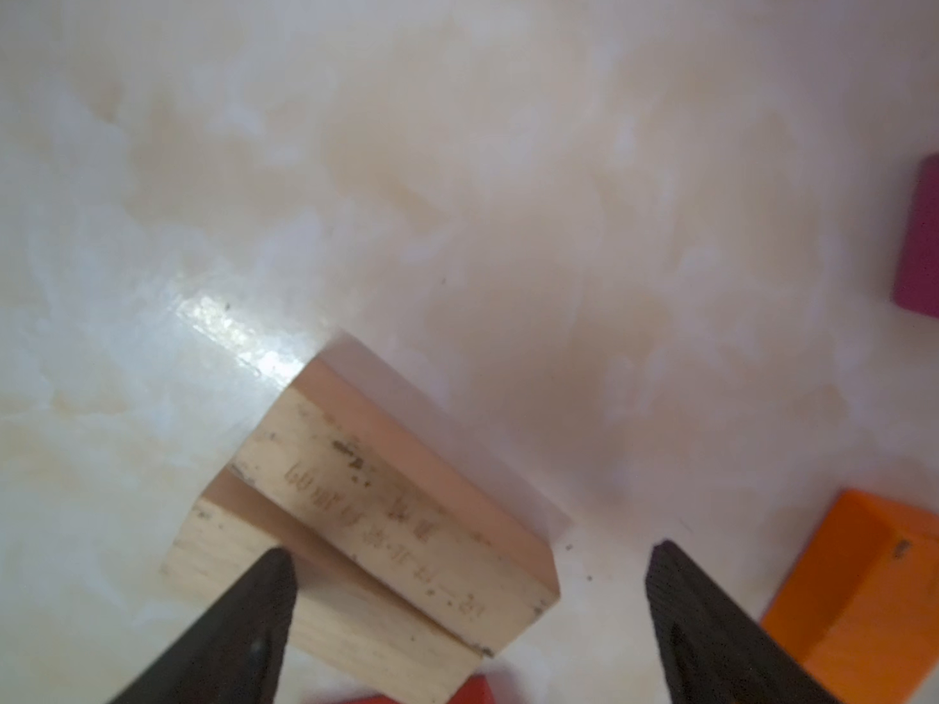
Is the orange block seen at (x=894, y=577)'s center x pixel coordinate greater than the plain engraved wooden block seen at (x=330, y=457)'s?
yes

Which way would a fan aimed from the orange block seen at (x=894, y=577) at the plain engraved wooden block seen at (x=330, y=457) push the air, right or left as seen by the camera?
left

